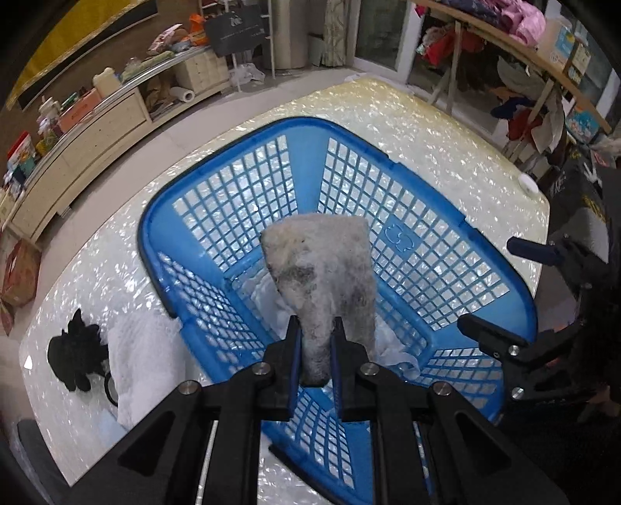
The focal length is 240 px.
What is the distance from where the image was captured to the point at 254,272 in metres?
0.248

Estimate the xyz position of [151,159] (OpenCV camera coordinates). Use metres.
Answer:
(-0.847, -0.527, 0.952)

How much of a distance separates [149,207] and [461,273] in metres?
0.239

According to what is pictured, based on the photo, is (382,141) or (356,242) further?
(382,141)

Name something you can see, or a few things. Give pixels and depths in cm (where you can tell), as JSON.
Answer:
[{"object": "blue mesh basket", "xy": [306, 165]}, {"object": "white towel", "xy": [143, 357], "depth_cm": 17.9}, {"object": "pearly table", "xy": [446, 128], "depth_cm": 41.3}, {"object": "black soft toy", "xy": [73, 357]}, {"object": "white quilted cloth", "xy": [271, 291]}, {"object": "cluttered clothes rack", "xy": [516, 35]}]

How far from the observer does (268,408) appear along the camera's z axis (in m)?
0.062

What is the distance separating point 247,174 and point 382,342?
195mm

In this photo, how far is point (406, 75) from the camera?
1268 millimetres

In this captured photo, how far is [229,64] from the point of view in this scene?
42.70 inches

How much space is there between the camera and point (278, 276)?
12.1 cm

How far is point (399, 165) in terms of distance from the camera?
0.511ft

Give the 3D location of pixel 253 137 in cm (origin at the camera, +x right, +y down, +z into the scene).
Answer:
(-4.8, -9.7, 16.6)

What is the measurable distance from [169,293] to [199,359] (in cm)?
4.1

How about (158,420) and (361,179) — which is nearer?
(158,420)

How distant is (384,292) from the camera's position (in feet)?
0.806

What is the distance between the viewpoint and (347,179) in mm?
202

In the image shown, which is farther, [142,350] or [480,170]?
[480,170]

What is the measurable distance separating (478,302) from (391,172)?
12.5 centimetres
